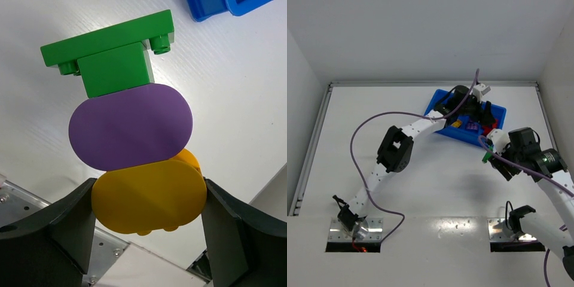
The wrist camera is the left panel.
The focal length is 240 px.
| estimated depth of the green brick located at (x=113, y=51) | 10.8 cm. |
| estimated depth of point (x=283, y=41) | 31.9 cm. |
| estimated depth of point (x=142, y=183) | 12.1 cm. |
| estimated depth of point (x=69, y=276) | 8.3 cm. |
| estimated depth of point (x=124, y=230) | 12.9 cm. |
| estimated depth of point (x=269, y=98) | 34.6 cm. |
